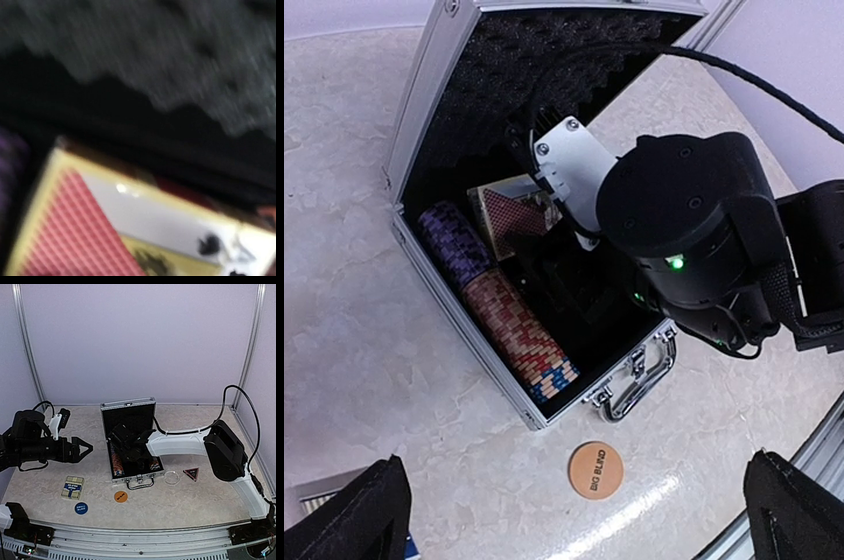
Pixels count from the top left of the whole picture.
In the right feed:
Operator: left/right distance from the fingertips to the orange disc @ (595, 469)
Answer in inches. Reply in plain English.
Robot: That's 0.8 inches right.
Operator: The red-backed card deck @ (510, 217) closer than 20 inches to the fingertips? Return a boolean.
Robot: True
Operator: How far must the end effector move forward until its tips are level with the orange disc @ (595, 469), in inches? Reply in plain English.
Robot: About 5.9 inches.
